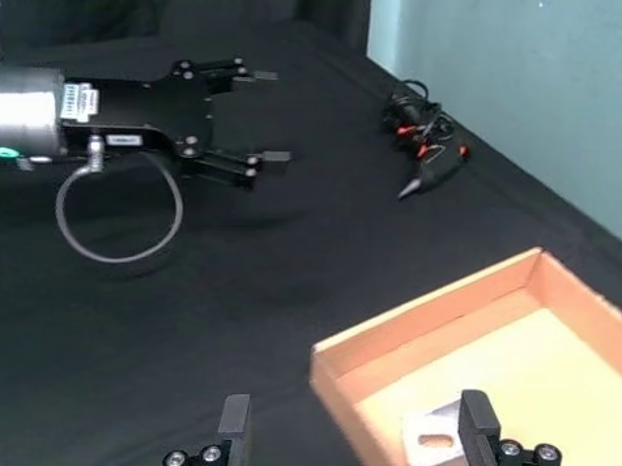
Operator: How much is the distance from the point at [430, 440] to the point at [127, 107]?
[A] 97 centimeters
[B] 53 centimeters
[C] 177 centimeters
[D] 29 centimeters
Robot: [D] 29 centimeters
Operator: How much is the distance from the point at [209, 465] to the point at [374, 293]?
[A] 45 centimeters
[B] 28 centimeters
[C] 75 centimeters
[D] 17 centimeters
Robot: [B] 28 centimeters
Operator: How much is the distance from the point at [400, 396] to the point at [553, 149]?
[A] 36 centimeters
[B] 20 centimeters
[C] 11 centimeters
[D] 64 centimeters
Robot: [D] 64 centimeters
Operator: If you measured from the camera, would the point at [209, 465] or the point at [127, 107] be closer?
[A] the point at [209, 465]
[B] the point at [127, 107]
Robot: [A] the point at [209, 465]
